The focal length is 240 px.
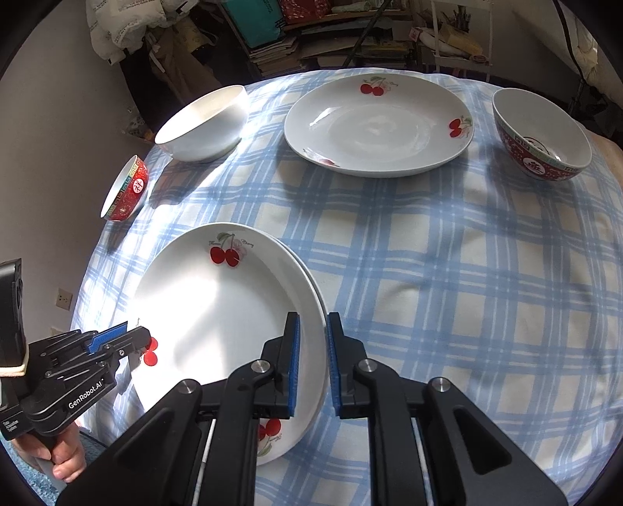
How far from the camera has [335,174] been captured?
204mm

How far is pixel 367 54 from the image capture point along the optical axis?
0.656 metres

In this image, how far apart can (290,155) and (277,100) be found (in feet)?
0.483

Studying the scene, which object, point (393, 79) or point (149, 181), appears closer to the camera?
point (393, 79)

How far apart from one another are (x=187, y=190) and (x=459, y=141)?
0.304 metres

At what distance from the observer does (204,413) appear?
6.4 centimetres

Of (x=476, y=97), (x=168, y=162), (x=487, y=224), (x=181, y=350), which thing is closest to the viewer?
(x=487, y=224)

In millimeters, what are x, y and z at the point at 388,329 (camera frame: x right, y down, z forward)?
(50, 46, 146)

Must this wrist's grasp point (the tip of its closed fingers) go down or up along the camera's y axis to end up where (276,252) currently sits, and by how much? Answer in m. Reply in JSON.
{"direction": "up", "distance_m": 0.040}

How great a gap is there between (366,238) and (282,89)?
0.297 m

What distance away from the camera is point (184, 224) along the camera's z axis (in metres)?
0.243

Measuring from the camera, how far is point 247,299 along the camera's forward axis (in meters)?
0.169

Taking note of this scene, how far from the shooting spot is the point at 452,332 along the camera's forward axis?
0.436 ft

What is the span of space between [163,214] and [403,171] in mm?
272

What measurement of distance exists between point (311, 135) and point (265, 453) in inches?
10.91

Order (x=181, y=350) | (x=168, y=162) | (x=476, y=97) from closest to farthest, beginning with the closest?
(x=181, y=350) < (x=476, y=97) < (x=168, y=162)

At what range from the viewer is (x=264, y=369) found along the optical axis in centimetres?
7.7

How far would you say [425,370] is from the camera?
0.130 meters

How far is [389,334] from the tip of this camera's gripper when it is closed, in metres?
0.054

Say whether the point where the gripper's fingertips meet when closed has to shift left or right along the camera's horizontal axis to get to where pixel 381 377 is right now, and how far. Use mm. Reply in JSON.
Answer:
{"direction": "right", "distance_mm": 22}

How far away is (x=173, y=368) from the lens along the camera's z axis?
170 mm

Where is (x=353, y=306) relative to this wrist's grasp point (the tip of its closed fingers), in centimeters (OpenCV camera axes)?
(2.8, -0.4, 2.9)

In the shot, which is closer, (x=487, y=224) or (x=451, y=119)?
(x=487, y=224)

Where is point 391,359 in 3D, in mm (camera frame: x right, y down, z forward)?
(52, 65, 139)

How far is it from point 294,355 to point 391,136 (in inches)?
8.56

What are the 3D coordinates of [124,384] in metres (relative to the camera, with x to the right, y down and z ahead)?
(-0.223, 0.151, 0.192)
